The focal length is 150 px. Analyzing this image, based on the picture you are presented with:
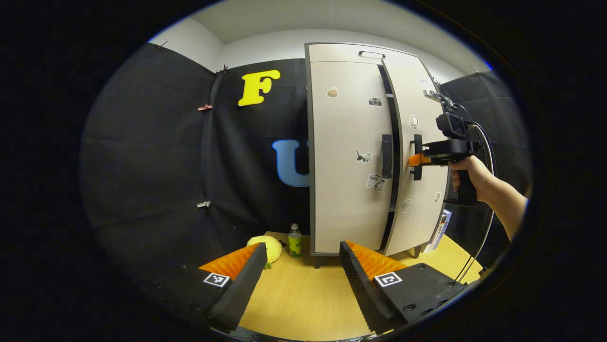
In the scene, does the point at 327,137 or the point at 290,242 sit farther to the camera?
the point at 290,242

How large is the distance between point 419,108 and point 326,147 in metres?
0.344

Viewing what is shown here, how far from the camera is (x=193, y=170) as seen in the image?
750mm

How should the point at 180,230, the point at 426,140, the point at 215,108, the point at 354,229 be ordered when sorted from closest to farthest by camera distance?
the point at 426,140 < the point at 354,229 < the point at 180,230 < the point at 215,108

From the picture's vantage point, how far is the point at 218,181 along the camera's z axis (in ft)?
2.921

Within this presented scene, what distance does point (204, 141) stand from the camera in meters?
0.815

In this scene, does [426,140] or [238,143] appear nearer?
[426,140]

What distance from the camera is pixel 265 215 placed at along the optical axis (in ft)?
3.133

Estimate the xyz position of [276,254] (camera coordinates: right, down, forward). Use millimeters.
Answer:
(-124, 447, 631)

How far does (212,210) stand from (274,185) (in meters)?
0.493

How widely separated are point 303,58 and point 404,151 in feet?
3.353

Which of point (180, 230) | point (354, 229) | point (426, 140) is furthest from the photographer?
point (180, 230)

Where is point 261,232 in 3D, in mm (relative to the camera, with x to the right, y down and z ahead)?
(-291, 474, 972)

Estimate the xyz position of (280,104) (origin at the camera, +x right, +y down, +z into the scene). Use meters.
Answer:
(-0.139, -0.485, 0.857)

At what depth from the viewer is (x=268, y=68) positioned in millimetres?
821

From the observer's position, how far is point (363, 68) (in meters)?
0.395

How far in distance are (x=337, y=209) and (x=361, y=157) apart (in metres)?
0.206

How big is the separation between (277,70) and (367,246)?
4.153ft

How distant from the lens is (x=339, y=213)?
0.481 meters

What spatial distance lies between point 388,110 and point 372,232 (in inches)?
19.26

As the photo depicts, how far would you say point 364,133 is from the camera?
1.407 ft

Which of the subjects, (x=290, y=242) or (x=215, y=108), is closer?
(x=290, y=242)

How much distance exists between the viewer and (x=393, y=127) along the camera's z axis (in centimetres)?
40.9
